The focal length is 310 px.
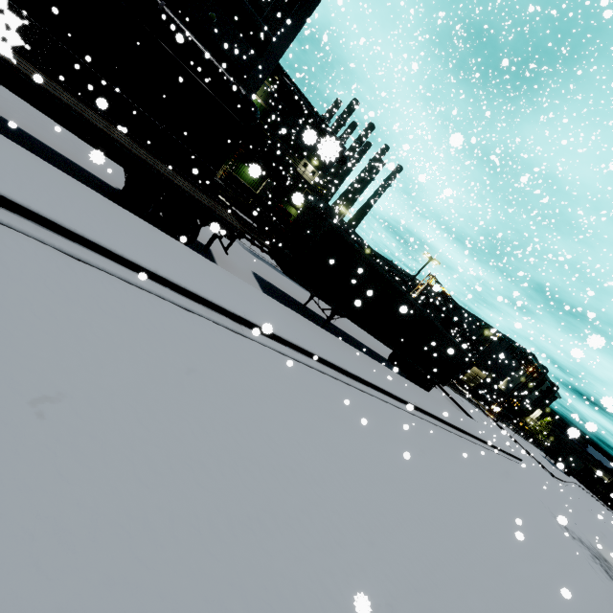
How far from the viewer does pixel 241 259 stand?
49.4 feet

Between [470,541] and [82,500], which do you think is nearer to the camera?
[82,500]

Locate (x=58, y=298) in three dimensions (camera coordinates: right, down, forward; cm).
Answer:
(-324, -11, 402)

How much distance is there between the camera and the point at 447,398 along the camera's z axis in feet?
92.2

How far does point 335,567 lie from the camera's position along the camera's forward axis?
3598 millimetres

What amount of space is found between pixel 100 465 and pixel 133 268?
4.02 metres

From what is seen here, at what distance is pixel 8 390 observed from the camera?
2.69 metres

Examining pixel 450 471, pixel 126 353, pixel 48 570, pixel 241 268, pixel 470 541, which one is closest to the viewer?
pixel 48 570

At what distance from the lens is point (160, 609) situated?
220 cm

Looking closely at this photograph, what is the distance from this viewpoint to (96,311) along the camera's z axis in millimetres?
4297

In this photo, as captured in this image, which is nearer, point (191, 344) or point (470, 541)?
point (191, 344)

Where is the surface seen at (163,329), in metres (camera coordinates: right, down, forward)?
(-2.37, 0.39, 5.08)

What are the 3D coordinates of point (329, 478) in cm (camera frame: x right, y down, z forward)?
(36, 276, 493)

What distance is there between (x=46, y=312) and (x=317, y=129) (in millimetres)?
41611

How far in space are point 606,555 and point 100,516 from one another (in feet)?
90.5

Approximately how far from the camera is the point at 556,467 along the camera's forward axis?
174 feet

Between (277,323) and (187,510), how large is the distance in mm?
6146

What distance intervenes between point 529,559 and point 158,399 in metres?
10.7

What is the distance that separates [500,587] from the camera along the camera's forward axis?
5.95m

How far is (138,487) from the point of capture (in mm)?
2783

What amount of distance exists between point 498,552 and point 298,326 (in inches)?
302

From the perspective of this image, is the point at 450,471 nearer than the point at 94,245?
No

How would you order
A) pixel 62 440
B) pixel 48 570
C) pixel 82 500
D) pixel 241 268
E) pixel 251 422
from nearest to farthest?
pixel 48 570 → pixel 82 500 → pixel 62 440 → pixel 251 422 → pixel 241 268
